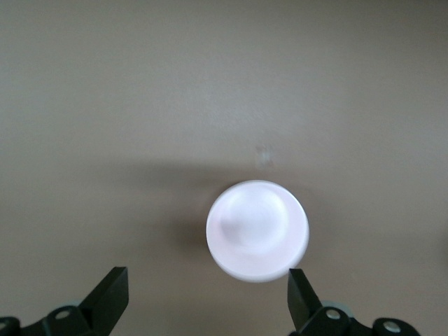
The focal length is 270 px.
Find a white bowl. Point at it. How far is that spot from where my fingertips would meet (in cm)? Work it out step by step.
Where the fingertips would meet: pixel (209, 273), depth ≈ 16.4 cm
White bowl: pixel (257, 223), depth ≈ 35.9 cm
Ahead = object depth - fingertip depth = 35.9 - 16.4 = 19.5 cm
Right of the fingertips ≈ 5.1 cm
Down from the fingertips ≈ 0.7 cm
Straight-line distance = √(ahead² + right² + down²) = √(19.5² + 5.1² + 0.7²) = 20.2 cm
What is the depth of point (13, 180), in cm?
34.6
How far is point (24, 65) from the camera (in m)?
0.324
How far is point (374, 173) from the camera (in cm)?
35.5
